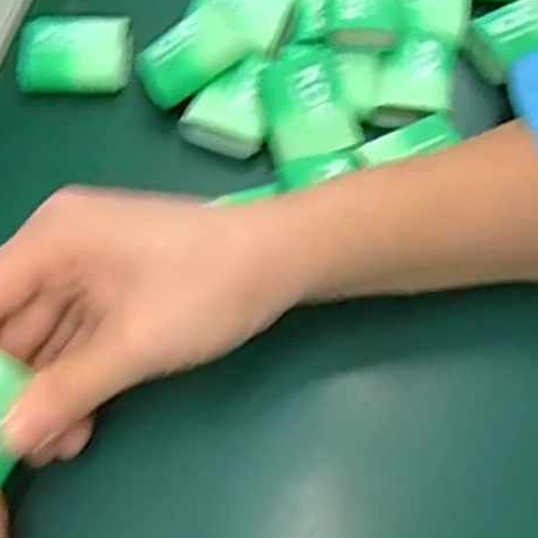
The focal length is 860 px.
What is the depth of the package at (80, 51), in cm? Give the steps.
Endpoints: (15, 55), (132, 55)
True size ≈ 5.3 cm
Apparent size = 132 - 15 = 117 px
Distance = focal length × true size / apparent size = 860 × 5.3 / 117 = 39.0 cm
